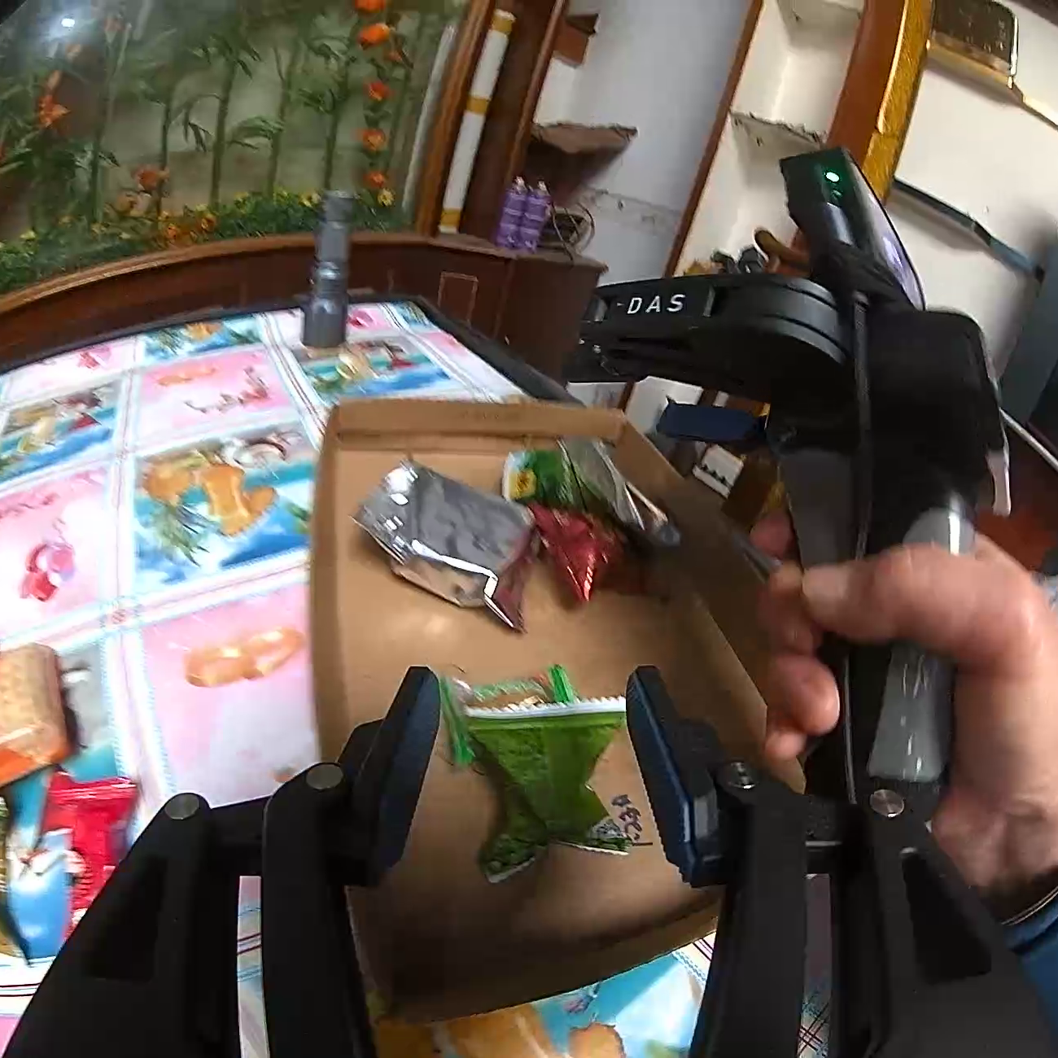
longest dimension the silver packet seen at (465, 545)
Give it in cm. About 8.2cm.
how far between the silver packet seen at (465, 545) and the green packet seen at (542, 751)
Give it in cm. About 10.0cm.
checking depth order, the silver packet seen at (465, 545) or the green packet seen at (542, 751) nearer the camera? The green packet.
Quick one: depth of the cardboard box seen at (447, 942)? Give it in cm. About 12.0cm.
